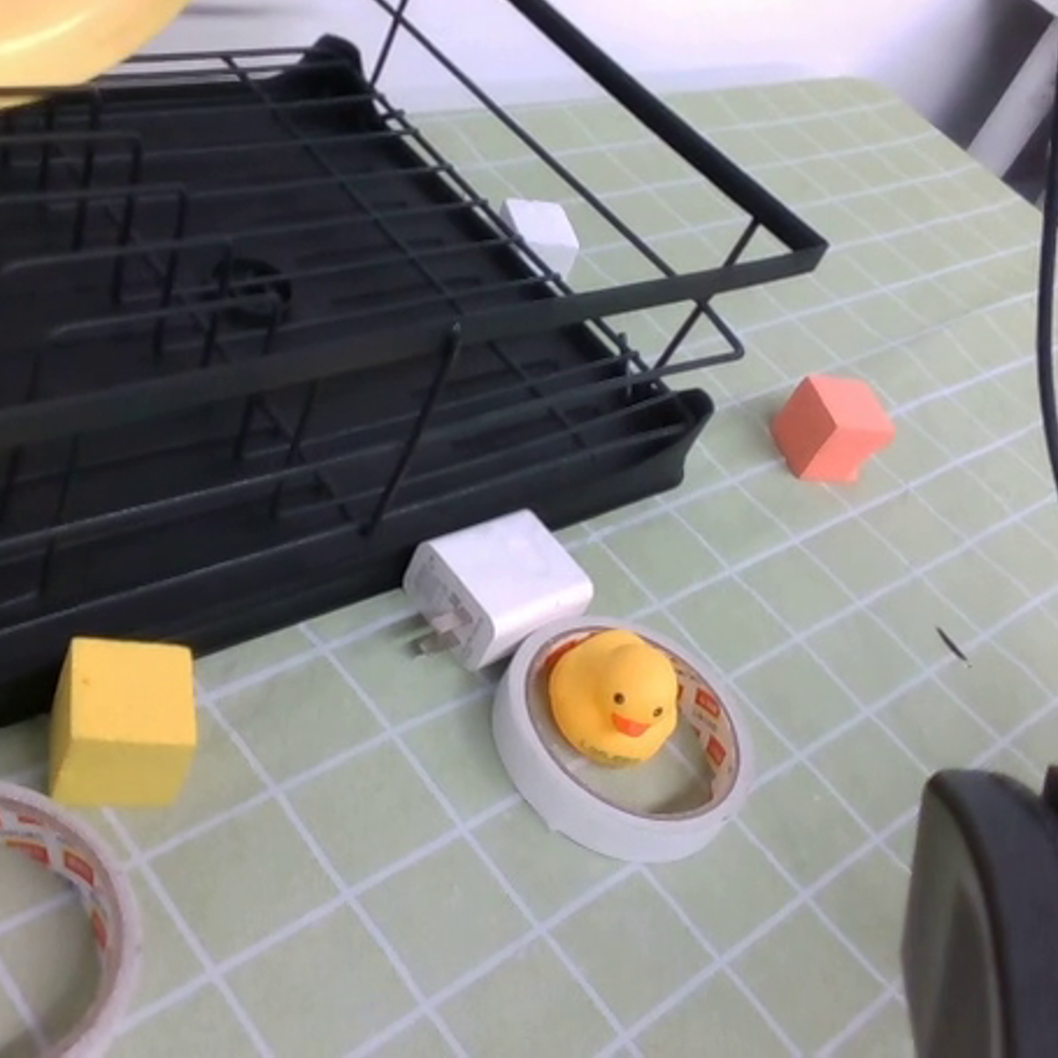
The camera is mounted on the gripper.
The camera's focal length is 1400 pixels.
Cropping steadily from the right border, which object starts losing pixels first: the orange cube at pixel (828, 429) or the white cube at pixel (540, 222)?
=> the orange cube
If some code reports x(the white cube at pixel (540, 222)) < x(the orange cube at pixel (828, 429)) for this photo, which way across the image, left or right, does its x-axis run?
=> right
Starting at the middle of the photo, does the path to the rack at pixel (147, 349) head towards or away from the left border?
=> towards
